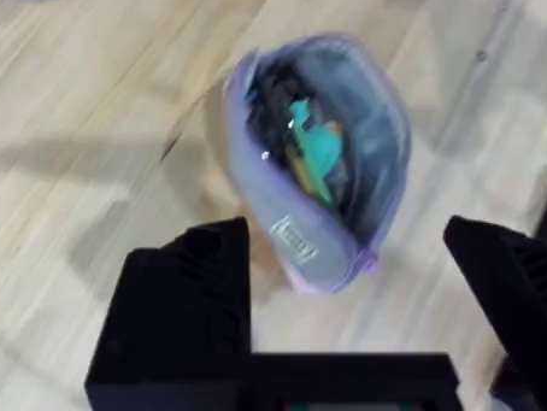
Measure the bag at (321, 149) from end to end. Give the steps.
Actual span ≈ 18.5 cm
Endpoints: (265, 52), (380, 250)
Span in pixels = sqrt((380 - 265)^2 + (250 - 52)^2) = 229 px
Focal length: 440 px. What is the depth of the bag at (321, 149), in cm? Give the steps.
Depth = focal length * actual span / span in pixels = 440 * 18.5 / 229 = 35.5 cm
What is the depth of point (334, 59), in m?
0.349
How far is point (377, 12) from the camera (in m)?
0.447
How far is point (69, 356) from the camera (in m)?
0.348
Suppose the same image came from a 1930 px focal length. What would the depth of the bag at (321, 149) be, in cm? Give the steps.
Depth = focal length * actual span / span in pixels = 1930 * 18.5 / 229 = 155.9 cm
